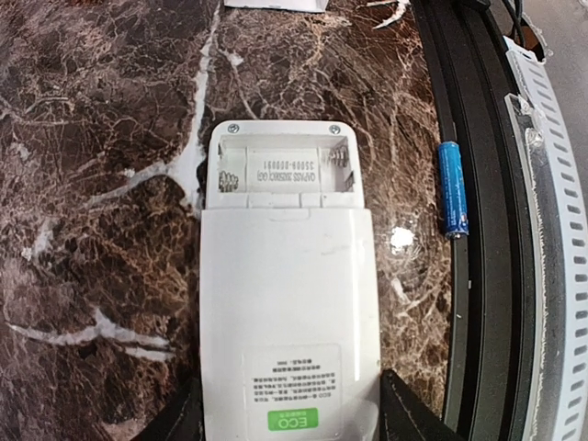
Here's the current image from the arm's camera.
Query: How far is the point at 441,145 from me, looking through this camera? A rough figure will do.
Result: Its depth is about 13cm.
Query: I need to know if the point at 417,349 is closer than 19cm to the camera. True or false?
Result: True
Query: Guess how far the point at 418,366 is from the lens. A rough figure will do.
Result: It's 11cm away.
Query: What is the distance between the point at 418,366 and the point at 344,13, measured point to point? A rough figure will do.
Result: I'd say 18cm.
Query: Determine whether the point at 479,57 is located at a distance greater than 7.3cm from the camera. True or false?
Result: True
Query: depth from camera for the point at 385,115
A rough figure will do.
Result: Depth: 13cm.
